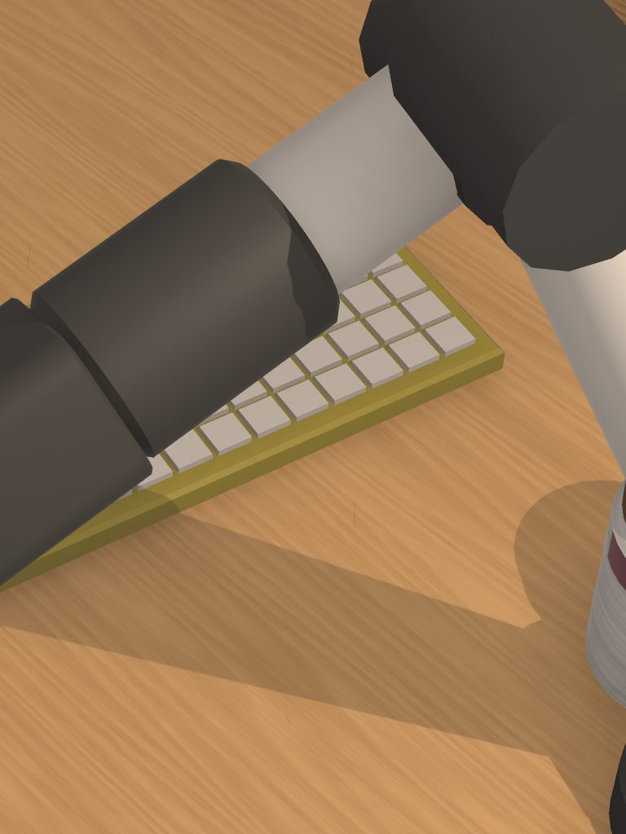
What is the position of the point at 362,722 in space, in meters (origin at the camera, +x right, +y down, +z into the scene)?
(0.019, 0.117, 0.882)

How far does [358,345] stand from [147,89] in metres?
0.215

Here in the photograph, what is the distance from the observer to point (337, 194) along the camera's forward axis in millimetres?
568

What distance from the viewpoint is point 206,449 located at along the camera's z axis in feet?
3.119

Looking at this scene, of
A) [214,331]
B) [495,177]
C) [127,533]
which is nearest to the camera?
[495,177]

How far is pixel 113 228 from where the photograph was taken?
3.490 feet

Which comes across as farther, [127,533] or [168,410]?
[127,533]

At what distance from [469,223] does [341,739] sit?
0.980 ft

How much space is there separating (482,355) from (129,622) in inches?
7.96

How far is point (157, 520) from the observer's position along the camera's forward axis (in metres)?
0.942

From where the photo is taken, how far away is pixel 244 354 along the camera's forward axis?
0.564m

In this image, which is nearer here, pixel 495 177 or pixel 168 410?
pixel 495 177

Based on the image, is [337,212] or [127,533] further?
[127,533]

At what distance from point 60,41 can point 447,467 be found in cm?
33.4

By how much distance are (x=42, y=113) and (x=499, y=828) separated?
448mm

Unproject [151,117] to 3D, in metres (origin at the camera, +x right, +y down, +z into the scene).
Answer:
(-0.079, -0.146, 1.118)

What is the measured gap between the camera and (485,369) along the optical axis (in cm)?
100.3

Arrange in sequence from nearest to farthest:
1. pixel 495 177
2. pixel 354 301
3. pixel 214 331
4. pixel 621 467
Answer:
pixel 495 177 < pixel 214 331 < pixel 621 467 < pixel 354 301

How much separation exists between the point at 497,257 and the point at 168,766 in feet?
1.038

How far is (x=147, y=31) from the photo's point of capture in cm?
116.3

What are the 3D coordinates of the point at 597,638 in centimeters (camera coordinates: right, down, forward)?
(10.9, 8.5, 88.1)

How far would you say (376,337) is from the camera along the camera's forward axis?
100.3cm

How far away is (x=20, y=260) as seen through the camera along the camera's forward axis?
1.047 m
